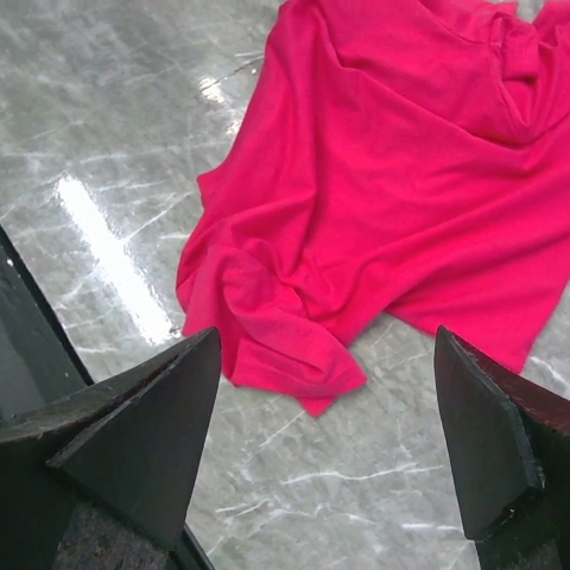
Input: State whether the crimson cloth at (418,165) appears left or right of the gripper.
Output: Right
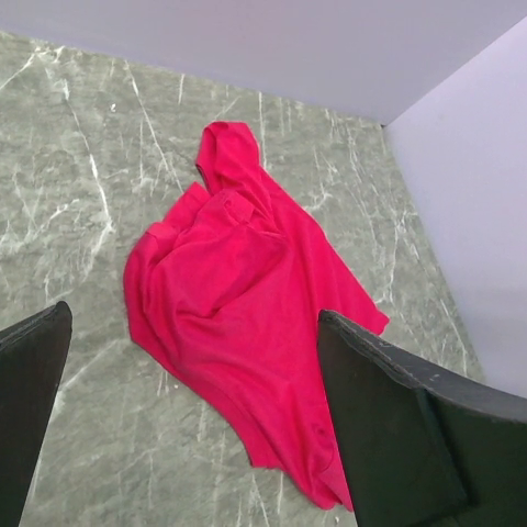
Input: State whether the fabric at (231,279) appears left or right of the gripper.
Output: Right
